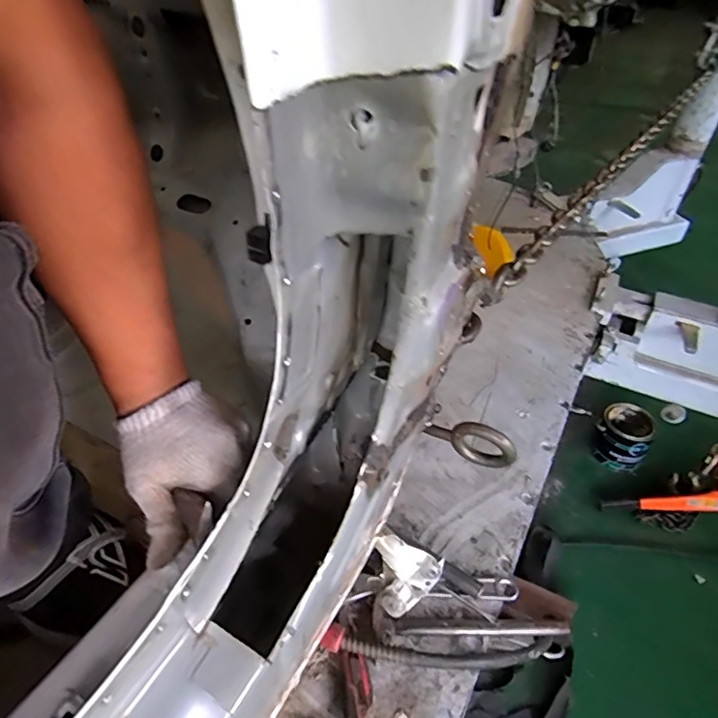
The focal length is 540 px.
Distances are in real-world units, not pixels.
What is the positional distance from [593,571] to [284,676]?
127.8 centimetres

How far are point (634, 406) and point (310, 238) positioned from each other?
5.334 feet

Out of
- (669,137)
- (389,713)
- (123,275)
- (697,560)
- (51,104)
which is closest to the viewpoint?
(51,104)

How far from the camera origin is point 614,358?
1.52 m

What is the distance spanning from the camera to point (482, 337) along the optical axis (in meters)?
1.38

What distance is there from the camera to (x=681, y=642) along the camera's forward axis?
1308 millimetres

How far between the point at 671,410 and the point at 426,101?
155.2cm

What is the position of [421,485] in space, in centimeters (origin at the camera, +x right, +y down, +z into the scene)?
(11.7, 23.8, 101.9)

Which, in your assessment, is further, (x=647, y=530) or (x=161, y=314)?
(x=647, y=530)

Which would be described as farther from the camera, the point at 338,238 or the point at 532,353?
the point at 532,353

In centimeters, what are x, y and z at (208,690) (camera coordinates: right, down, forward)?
(-9.8, 21.5, 35.2)

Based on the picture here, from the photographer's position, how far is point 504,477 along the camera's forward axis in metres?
1.05

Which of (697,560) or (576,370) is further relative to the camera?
(697,560)

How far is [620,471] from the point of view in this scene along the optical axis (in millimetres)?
1672

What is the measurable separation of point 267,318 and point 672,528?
4.779 ft

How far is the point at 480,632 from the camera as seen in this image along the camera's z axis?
0.81 m

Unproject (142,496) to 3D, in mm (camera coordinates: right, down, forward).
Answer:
(-164, 105, 412)

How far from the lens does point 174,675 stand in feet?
1.17

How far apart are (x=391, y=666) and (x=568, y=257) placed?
136.5 centimetres

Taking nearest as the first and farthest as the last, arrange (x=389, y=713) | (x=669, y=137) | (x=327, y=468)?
(x=327, y=468) → (x=389, y=713) → (x=669, y=137)

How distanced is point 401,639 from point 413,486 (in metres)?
0.28

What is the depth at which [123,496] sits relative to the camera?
58.0 centimetres

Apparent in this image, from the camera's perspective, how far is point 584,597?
139.6 centimetres
